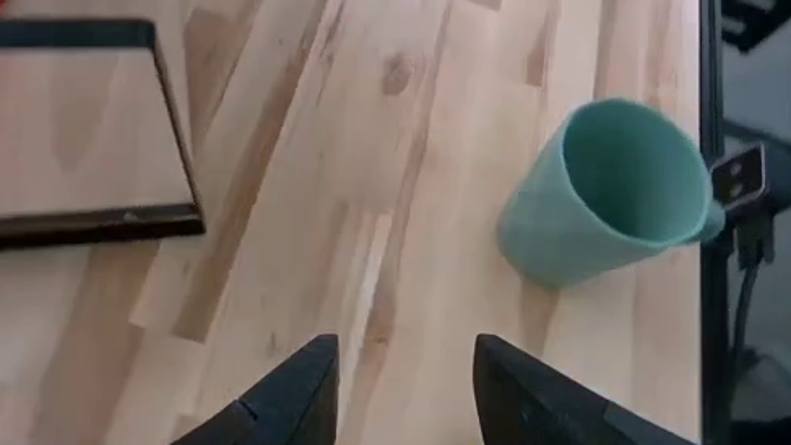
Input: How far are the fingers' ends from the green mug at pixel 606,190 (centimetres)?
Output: 28.1 centimetres
